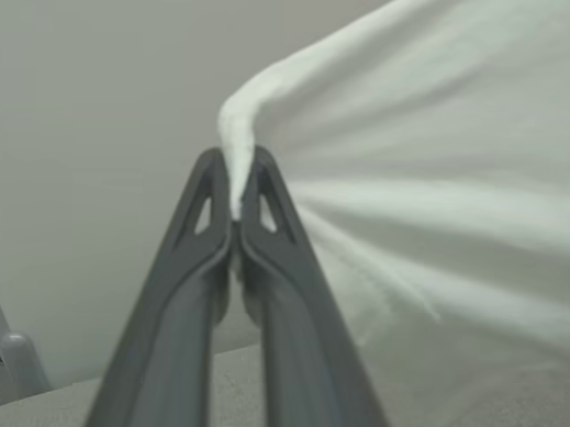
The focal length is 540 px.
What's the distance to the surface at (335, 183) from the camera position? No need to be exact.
5 inches or so.
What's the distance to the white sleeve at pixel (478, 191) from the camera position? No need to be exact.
6 inches or so.
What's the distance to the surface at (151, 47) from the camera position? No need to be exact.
21 inches or so.
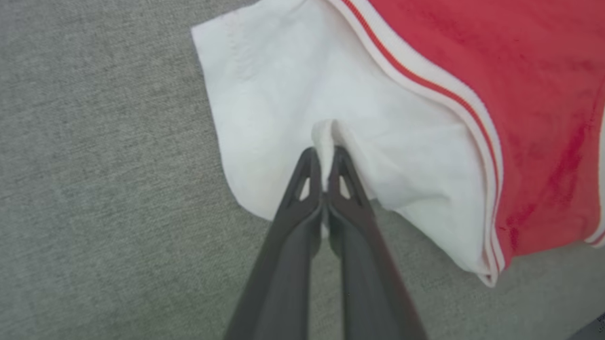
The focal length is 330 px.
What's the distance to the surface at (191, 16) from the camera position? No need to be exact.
5 inches or so.
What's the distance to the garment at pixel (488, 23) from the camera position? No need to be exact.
6 inches or so.
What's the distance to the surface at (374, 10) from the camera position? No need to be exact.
5 inches or so.
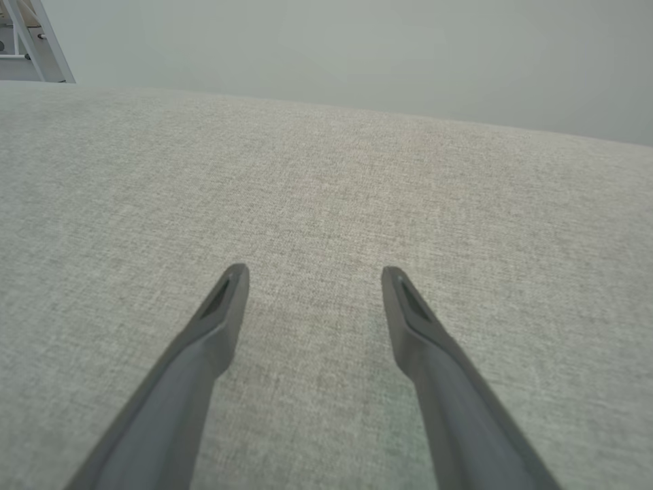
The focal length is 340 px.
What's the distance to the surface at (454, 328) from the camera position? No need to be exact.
5 inches or so.
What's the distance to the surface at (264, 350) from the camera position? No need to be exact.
4 inches or so.
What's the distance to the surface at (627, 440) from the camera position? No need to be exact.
4 inches or so.
